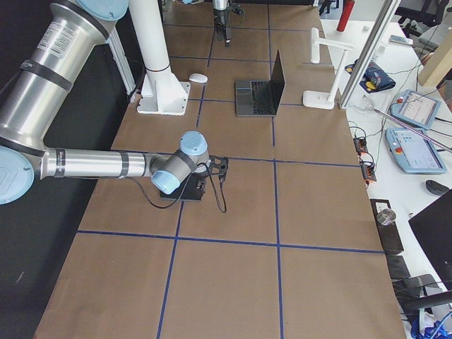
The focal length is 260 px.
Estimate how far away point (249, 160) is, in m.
1.24
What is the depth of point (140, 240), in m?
1.02
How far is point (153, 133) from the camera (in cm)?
133.9
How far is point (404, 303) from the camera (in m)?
0.97
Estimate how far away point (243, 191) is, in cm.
114.4
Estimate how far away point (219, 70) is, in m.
1.64
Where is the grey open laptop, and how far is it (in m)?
(258, 98), 1.474 m
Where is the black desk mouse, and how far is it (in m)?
(438, 188), 1.251 m
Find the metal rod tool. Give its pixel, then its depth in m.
(383, 114), 1.555 m
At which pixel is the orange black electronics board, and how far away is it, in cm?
(367, 169), 128.9 cm
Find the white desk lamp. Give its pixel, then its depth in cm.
(314, 99), 145.4 cm
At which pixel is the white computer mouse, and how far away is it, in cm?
(198, 78), 156.1 cm
